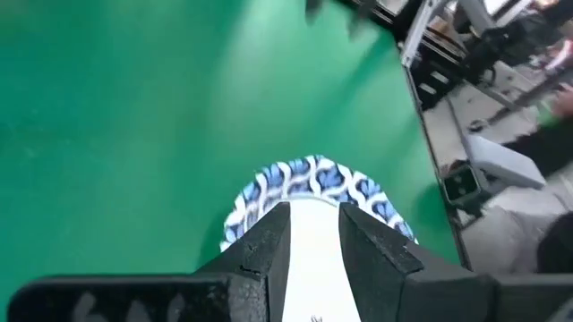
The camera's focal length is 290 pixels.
[INFO] camera-to-spot at (141, 50) distance: 12 in
[INFO] camera-to-bowl at pixel (308, 182) distance: 10 in
[INFO] camera-to-spot at (49, 126) distance: 8 in
